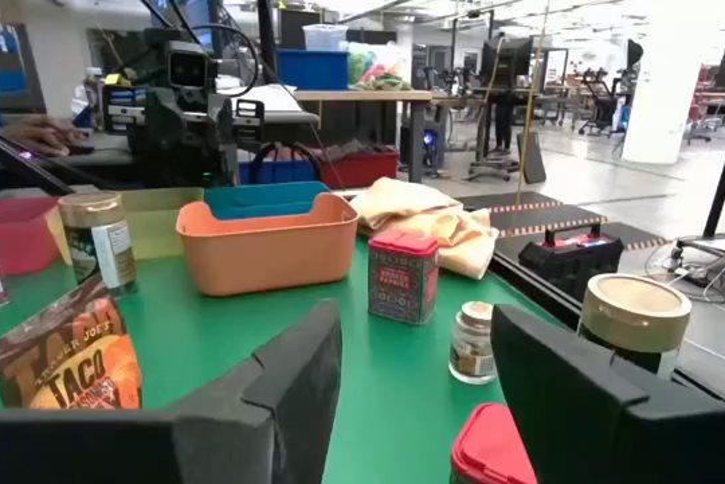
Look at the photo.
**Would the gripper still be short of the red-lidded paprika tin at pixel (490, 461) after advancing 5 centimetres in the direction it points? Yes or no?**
yes

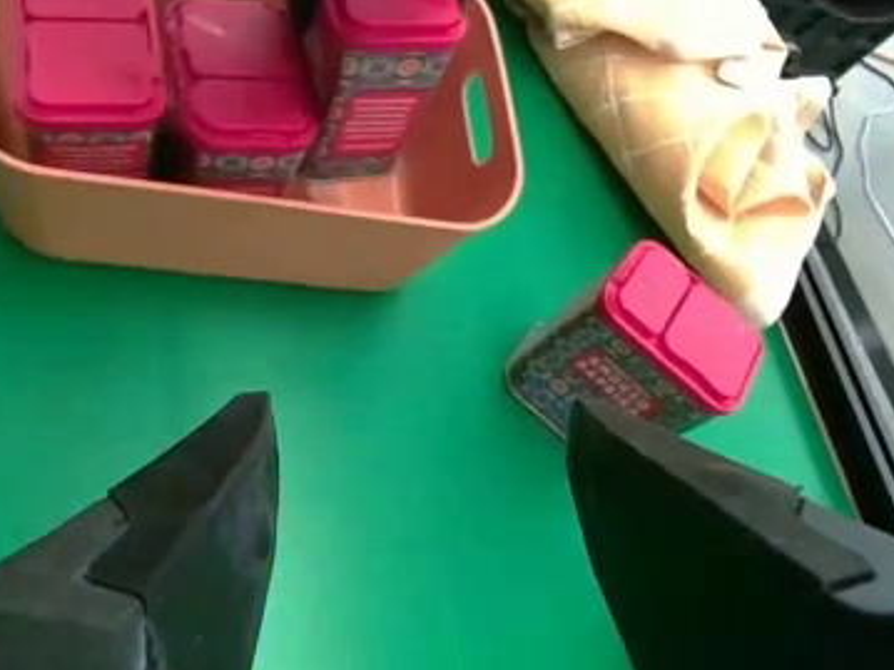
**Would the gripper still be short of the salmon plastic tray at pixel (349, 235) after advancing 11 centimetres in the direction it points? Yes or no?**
yes

